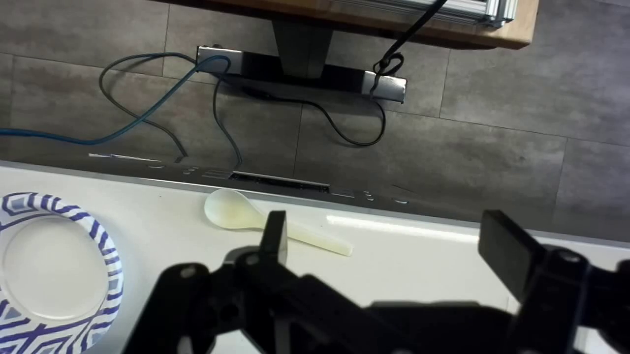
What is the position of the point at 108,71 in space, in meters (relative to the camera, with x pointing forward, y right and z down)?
(1.193, -0.694, -0.359)

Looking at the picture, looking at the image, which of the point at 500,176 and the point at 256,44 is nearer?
the point at 256,44

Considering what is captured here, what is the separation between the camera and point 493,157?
4.233 feet

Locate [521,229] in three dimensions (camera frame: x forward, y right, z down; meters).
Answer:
(0.137, 0.077, 0.019)

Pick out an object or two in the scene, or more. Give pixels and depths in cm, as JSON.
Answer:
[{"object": "patterned dish", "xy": [113, 275], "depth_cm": 31.1}, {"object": "pale spoon", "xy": [233, 209], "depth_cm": 33.8}]

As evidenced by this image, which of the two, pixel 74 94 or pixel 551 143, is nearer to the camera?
pixel 74 94

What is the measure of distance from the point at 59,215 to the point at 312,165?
37.89 inches

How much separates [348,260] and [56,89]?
128.7 cm

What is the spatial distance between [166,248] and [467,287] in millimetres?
297

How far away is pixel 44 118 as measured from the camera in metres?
1.204

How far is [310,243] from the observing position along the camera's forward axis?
0.347 m

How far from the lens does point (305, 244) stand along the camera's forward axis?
1.151ft

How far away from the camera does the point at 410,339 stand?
0.075 meters

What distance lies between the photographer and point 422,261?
355 mm

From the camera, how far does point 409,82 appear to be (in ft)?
4.108

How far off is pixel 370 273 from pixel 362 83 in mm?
911

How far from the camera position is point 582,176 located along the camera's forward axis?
1.315 meters

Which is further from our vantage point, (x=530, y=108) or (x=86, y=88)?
(x=530, y=108)
